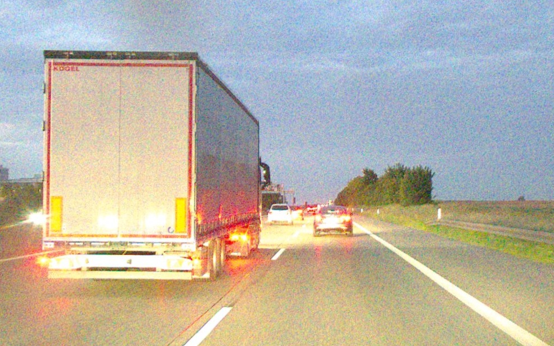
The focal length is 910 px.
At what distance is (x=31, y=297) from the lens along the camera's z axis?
15.6 metres

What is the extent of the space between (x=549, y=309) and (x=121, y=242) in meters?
6.55

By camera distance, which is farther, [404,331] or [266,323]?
[266,323]

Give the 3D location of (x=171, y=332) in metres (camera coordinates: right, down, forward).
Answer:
(-1.29, 1.87, 11.26)

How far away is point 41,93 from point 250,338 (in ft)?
18.5

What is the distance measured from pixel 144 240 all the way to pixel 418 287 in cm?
572

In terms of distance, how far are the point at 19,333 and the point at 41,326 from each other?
2.00 ft

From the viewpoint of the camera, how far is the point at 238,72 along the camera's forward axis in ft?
46.7

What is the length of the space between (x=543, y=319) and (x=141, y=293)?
7.21 m

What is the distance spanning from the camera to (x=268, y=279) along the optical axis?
19.3 meters

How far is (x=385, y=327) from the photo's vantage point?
37.5 ft

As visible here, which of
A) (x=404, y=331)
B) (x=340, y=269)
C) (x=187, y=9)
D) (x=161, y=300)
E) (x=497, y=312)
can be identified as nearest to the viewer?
(x=404, y=331)

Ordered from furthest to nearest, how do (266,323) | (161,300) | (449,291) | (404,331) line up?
(449,291), (161,300), (266,323), (404,331)

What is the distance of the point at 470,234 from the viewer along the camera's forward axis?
38.9 metres

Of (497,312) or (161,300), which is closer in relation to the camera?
(497,312)

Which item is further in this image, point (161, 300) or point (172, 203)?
point (161, 300)

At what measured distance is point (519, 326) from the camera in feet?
37.9

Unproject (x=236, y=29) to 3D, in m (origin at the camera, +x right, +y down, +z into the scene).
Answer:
(-0.62, -2.10, 14.16)

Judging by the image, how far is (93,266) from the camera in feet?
46.5

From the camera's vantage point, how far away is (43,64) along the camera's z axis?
14.2 meters

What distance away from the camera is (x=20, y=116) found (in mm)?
13838

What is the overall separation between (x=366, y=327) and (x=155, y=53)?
17.4 ft

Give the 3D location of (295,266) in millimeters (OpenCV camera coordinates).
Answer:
(486, 2268, 23139)
